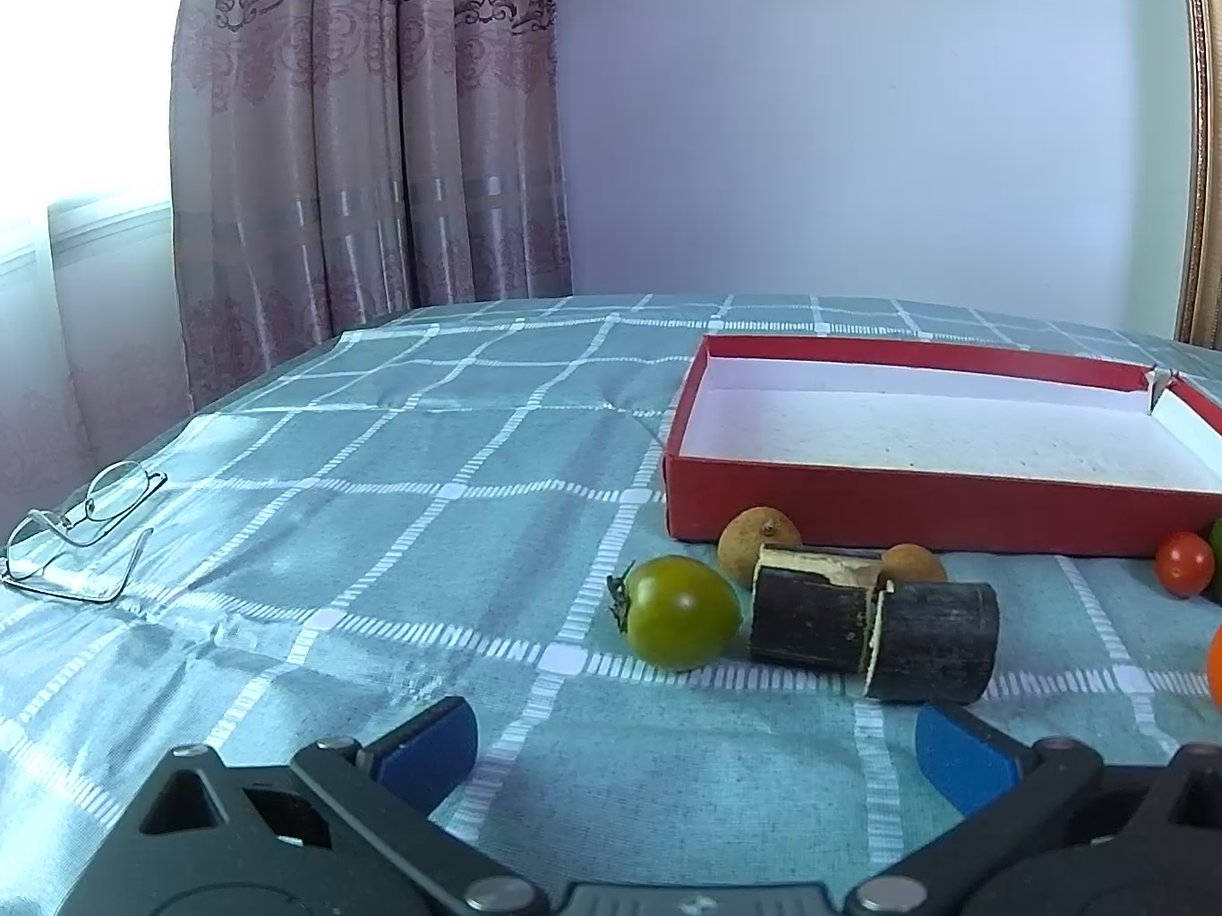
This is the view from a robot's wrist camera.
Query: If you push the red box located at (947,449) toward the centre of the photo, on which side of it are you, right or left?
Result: right
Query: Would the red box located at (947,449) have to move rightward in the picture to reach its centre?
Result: no
